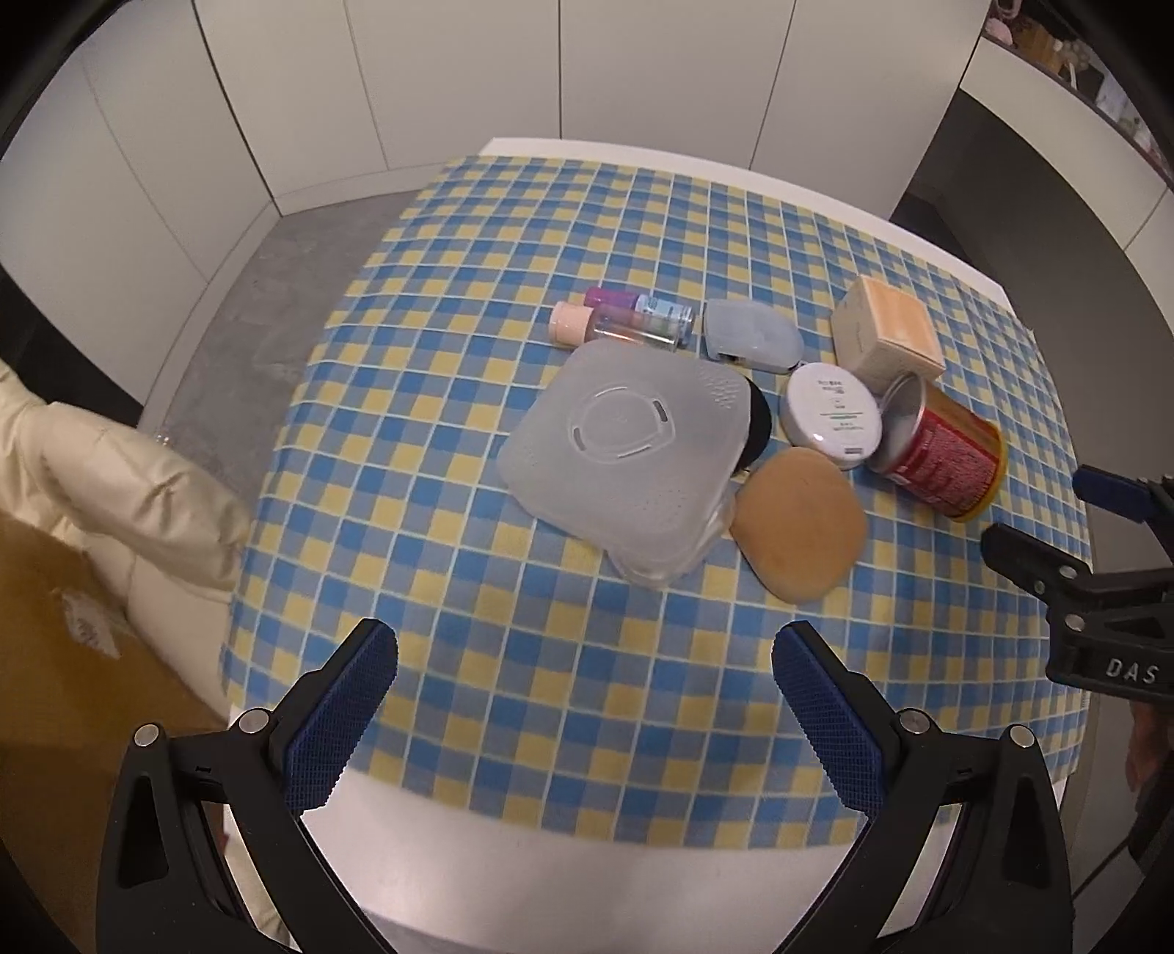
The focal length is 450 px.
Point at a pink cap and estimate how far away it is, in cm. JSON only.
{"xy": [569, 319], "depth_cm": 19.7}
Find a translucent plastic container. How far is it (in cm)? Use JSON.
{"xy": [625, 452], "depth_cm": 15.6}
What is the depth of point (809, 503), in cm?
17.4
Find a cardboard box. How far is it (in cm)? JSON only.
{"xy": [882, 332], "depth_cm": 17.5}
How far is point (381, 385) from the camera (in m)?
0.207
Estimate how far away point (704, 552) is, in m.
0.165
